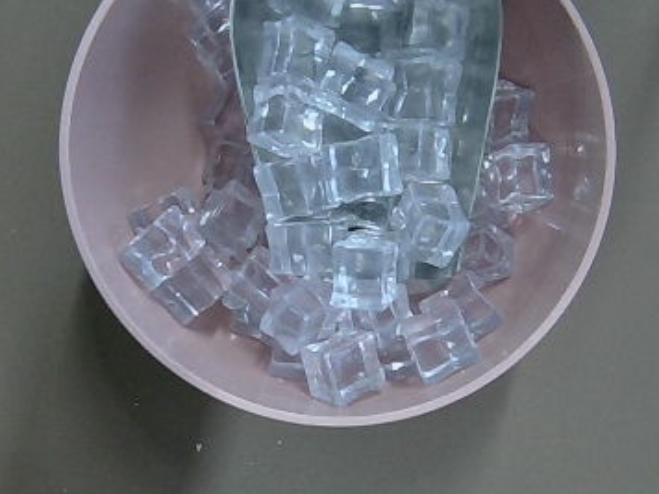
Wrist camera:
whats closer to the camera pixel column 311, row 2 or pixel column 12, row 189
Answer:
Pixel column 311, row 2, I think.
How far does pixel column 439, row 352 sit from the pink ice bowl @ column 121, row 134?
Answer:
Close to 15.1 cm.
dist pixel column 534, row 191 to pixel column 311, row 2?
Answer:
About 11.4 cm, straight-line.
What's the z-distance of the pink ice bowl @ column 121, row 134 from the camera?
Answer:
The depth is 34.2 cm.
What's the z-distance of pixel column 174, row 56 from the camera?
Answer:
Somewhere near 36.0 cm.
